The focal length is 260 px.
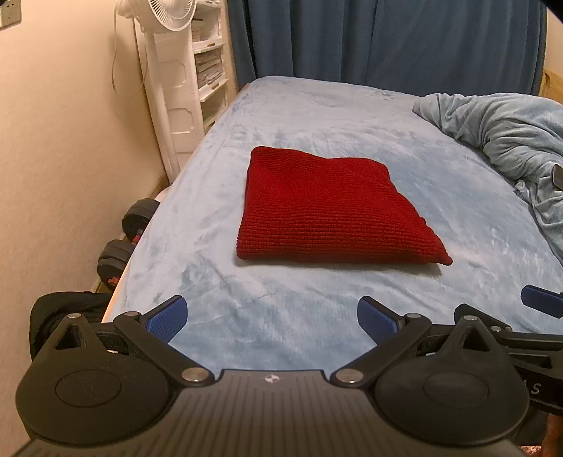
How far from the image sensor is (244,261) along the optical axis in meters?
0.38

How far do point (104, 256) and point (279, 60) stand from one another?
127.2cm

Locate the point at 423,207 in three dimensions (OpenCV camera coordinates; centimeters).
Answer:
(31.4, -5.9, 49.8)

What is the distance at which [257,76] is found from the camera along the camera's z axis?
1297mm

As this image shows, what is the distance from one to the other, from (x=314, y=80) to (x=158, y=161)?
0.92 m

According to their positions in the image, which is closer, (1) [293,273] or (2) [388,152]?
(1) [293,273]

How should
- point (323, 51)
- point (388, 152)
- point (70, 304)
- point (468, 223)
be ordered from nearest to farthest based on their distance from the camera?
1. point (70, 304)
2. point (468, 223)
3. point (388, 152)
4. point (323, 51)

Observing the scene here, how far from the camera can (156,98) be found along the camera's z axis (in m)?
0.81

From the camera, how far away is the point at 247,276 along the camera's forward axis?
0.36 metres

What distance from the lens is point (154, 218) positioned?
0.46m

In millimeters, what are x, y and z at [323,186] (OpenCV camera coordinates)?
(74, -77, 402)

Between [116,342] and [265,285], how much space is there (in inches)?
10.88

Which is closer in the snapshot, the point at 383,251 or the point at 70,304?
the point at 383,251

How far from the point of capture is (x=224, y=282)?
1.154 ft

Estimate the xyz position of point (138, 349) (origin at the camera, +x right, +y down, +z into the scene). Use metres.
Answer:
(-0.043, 0.036, 0.068)

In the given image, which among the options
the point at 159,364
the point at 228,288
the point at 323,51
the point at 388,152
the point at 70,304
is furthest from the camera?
the point at 323,51

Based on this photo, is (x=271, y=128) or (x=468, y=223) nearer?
(x=468, y=223)

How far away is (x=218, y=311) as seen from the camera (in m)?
0.32

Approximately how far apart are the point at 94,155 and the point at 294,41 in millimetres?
1130

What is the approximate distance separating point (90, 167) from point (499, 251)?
46.02 inches

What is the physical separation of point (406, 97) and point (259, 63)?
826 millimetres

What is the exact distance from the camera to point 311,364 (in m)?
0.28

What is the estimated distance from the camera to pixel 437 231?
449 millimetres
